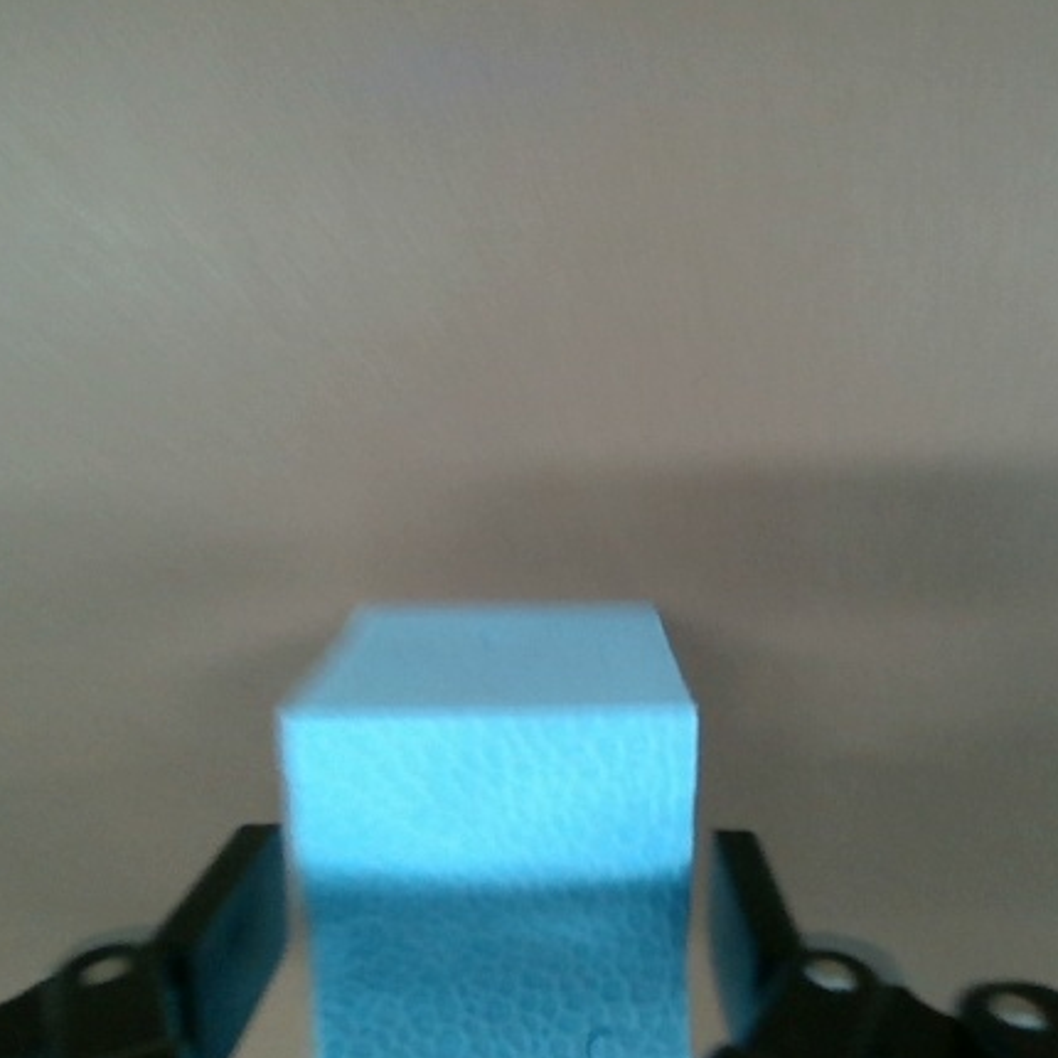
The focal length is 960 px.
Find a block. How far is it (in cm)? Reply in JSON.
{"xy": [488, 891], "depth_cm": 13.6}
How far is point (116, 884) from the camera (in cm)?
20.5
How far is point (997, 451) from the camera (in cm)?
19.4
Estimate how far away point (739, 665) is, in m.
0.200
